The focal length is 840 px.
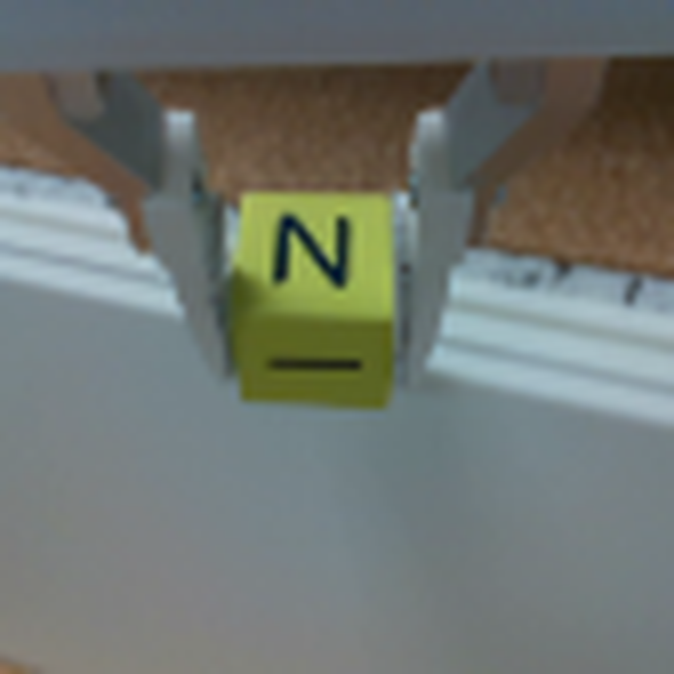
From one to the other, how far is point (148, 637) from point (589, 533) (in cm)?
19.2

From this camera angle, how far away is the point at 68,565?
0.332 m

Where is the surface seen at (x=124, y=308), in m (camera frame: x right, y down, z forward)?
(-0.066, -0.009, 0.254)

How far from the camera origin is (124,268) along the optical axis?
26.8cm

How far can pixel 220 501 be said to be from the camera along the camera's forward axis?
281 mm

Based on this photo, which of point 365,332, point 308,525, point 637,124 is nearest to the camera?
point 365,332

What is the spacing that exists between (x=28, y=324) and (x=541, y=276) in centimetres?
15.9

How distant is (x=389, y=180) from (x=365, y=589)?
0.456 feet

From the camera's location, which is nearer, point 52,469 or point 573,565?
point 573,565

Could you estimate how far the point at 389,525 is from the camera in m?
0.261

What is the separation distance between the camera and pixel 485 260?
254 mm

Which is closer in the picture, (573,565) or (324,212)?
(324,212)

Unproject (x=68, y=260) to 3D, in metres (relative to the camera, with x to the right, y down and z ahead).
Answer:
(-0.088, -0.025, 0.270)

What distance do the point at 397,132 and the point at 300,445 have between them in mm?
137

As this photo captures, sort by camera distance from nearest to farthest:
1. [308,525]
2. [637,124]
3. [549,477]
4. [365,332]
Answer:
[365,332]
[549,477]
[308,525]
[637,124]

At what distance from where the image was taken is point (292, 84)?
0.369m

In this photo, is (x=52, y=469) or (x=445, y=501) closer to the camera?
(x=445, y=501)

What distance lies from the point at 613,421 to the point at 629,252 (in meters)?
0.063

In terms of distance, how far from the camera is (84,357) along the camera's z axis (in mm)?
265

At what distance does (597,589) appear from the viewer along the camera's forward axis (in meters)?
0.247

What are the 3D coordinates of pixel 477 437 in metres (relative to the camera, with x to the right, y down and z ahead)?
(0.036, 0.027, 0.231)

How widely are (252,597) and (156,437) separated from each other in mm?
74

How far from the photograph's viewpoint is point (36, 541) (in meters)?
0.330
